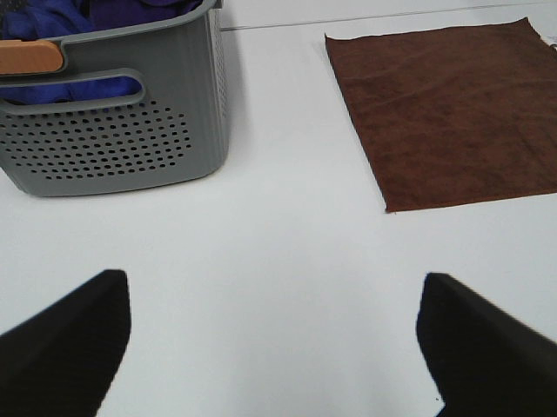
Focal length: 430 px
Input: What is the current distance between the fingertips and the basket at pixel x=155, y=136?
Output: About 33.0 centimeters.
